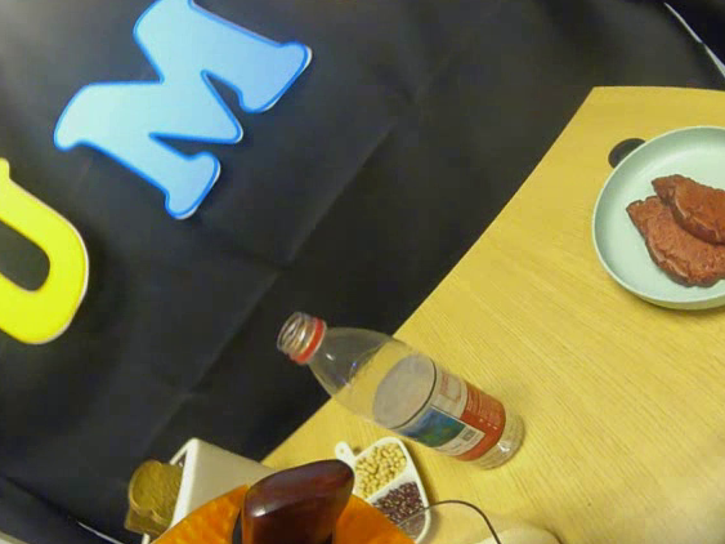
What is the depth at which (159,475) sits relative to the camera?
14.94 inches

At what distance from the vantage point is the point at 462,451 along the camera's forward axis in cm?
28.6

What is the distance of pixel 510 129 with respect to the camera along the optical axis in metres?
0.57

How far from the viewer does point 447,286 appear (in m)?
0.55

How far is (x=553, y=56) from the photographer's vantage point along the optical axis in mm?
525

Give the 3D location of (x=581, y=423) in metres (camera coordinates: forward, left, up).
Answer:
(0.270, -0.176, -0.123)

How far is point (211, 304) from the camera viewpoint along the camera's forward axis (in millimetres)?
627

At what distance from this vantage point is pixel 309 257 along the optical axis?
2.041ft

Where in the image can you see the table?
(647,379)

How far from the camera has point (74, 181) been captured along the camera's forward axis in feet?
1.76

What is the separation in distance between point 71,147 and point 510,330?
0.69m

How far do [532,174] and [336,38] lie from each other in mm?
351

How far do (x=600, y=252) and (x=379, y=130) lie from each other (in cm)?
36.8

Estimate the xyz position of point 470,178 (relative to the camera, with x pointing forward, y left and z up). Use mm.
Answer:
(599, -166, 159)

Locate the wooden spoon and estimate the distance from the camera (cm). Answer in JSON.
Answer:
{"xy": [292, 514], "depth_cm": 8.0}

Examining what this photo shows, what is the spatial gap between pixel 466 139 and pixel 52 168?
0.66 metres

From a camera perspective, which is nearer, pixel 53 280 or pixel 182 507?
pixel 182 507

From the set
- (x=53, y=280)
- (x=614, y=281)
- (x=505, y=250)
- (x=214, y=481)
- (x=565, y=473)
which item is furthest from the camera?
(x=53, y=280)

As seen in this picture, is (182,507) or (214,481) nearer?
(182,507)
